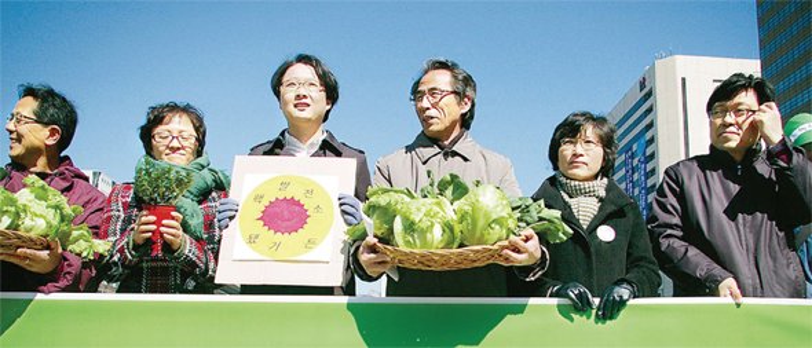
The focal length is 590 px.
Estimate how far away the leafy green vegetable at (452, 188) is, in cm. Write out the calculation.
Endpoints: (429, 185), (468, 185)
Real size ≈ 20.5 cm
Size in pixels = 468 - 429 = 39 px
Depth = focal length * real size / size in pixels = 590 * 20.5 / 39 = 310.1 cm
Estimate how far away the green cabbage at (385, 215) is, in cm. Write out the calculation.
Endpoints: (383, 187), (353, 243)
Real size ≈ 32.6 cm
Size in pixels = sqrt((383 - 353)^2 + (243 - 187)^2) = 64 px
Depth = focal length * real size / size in pixels = 590 * 32.6 / 64 = 300.5 cm
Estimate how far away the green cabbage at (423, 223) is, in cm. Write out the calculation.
Endpoints: (393, 226), (459, 226)
Real size ≈ 32.6 cm
Size in pixels = 459 - 393 = 66 px
Depth = focal length * real size / size in pixels = 590 * 32.6 / 66 = 291.4 cm
